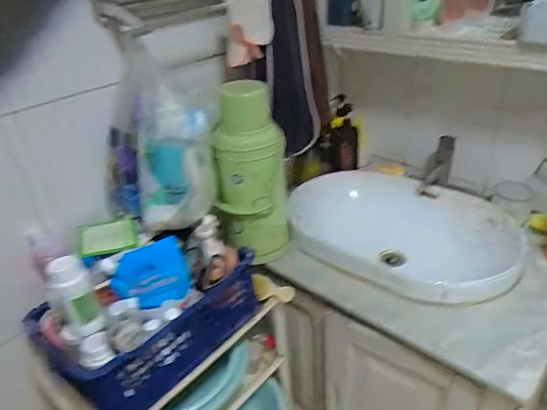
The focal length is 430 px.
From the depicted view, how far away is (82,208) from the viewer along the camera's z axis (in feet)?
2.950

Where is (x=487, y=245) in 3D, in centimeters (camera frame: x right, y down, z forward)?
(53.1, 10.1, 104.8)

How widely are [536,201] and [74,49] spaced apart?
118.4cm

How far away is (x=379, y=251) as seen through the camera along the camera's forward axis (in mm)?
1181

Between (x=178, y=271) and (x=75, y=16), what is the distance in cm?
54.8

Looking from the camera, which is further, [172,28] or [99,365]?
[172,28]

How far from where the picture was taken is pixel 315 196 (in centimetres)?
122.7

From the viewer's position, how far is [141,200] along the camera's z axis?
2.729ft

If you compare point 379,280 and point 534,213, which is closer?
point 379,280

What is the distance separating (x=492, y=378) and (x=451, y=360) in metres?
0.072

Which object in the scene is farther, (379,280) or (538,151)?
(538,151)

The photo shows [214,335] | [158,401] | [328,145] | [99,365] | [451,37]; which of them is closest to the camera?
[99,365]

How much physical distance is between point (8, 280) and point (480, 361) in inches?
33.91

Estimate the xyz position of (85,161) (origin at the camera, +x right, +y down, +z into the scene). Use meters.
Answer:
(-0.370, -0.084, 0.875)

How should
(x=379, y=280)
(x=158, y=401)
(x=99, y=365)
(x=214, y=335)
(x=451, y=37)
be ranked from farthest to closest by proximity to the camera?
(x=451, y=37), (x=379, y=280), (x=214, y=335), (x=158, y=401), (x=99, y=365)

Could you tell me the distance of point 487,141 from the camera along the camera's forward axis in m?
1.181

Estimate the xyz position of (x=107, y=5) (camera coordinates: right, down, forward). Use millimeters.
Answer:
(-307, -370, 831)

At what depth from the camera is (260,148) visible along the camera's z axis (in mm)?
929

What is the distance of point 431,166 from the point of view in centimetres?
126.2

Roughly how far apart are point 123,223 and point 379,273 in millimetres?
561

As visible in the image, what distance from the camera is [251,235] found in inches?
40.84

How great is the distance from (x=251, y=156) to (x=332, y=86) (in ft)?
1.923

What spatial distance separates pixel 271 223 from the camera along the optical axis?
1.008 m
